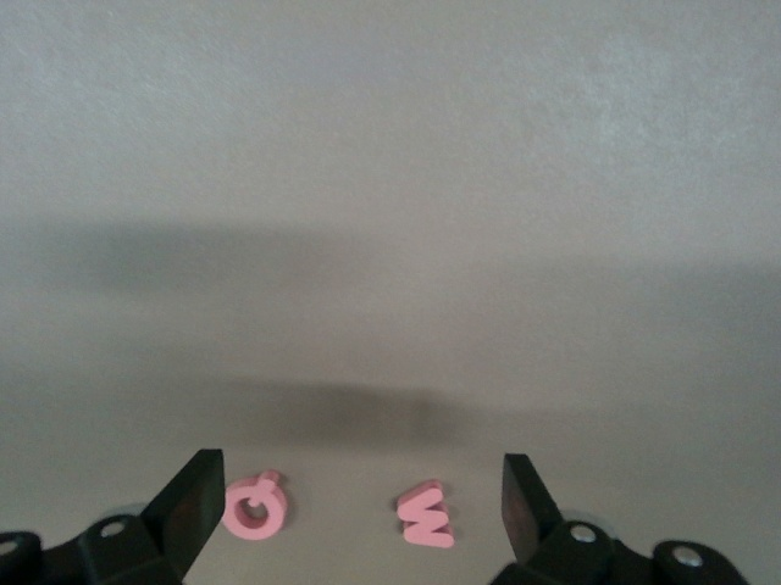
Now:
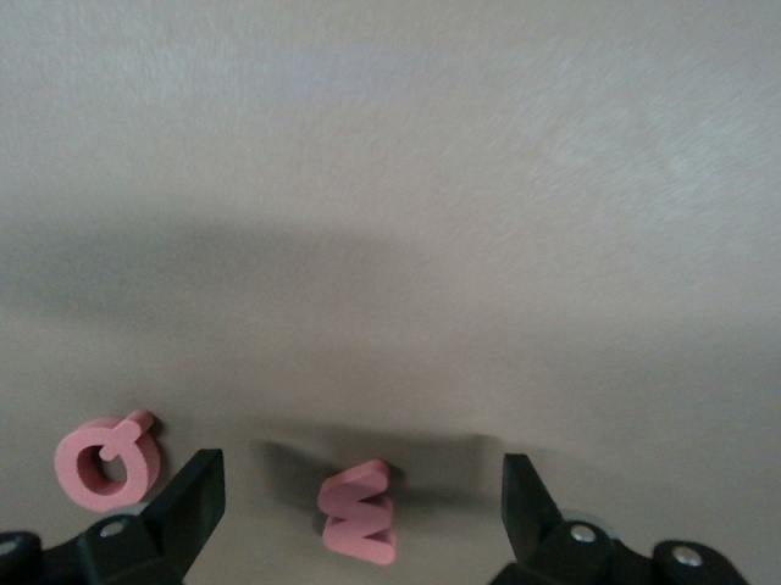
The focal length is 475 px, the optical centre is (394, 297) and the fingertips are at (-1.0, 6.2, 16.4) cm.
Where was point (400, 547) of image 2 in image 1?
[457, 534]
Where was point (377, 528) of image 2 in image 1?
[439, 525]
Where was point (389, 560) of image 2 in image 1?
[450, 543]
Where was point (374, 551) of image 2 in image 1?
[439, 540]
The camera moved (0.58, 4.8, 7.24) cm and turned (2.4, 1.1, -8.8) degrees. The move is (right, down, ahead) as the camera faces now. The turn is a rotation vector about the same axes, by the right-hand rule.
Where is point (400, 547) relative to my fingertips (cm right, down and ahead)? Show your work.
In image 1: (457, 534)
Lens distortion: small, but there's too little parallax to triangulate reliably
Depth ≈ 16.6 cm
Right of the camera = (x - centre x) × depth / focal length = (400 - 394) × 16.6 / 475 = 0.2 cm
Down from the camera = (y - centre y) × depth / focal length = (547 - 297) × 16.6 / 475 = 8.7 cm
Offset = (right, down, depth) - fingertips = (0.2, 8.7, 16.6) - (-1.0, 6.2, 16.4) = (1.2, 2.5, 0.2) cm
Between the fingers? no
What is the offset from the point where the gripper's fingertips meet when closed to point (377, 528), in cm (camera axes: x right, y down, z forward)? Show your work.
In image 1: (439, 525)
Lens distortion: small, but there's too little parallax to triangulate reliably
Depth ≈ 15.5 cm
Right of the camera = (x - centre x) × depth / focal length = (377 - 394) × 15.5 / 475 = -0.6 cm
Down from the camera = (y - centre y) × depth / focal length = (528 - 297) × 15.5 / 475 = 7.5 cm
Offset = (right, down, depth) - fingertips = (-0.6, 7.5, 15.5) - (-1.0, 6.2, 16.4) = (0.4, 1.3, -0.9) cm
Between the fingers? maybe
